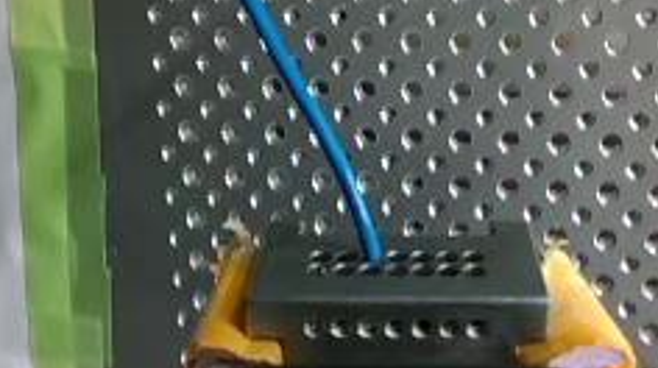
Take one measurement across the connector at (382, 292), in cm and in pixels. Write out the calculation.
Physical span ≈ 4.0 cm
Endpoints: (249, 292), (545, 292)
Span in the image = 545 - 249 = 296 px
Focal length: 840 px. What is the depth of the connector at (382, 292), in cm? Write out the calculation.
Depth = focal length * physical span / span in the image = 840 * 4.0 / 296 = 11.4 cm
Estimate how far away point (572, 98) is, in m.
0.34
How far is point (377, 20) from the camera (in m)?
0.34
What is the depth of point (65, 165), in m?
0.39
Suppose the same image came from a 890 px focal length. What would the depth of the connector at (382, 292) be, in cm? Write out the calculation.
Depth = focal length * physical span / span in the image = 890 * 4.0 / 296 = 12.0 cm
